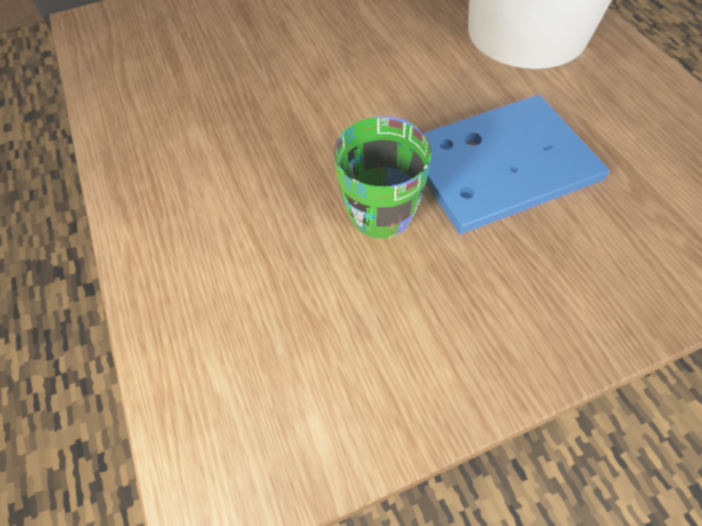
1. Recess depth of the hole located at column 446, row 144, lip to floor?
About 8 mm
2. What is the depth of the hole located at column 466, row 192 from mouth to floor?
About 8 mm
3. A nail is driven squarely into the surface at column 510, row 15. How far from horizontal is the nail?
About 5 degrees
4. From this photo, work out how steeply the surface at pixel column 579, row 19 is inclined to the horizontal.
About 85 degrees
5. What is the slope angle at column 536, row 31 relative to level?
About 84 degrees
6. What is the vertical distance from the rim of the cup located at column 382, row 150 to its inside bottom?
About 85 mm
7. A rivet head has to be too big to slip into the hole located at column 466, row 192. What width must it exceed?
About 15 mm
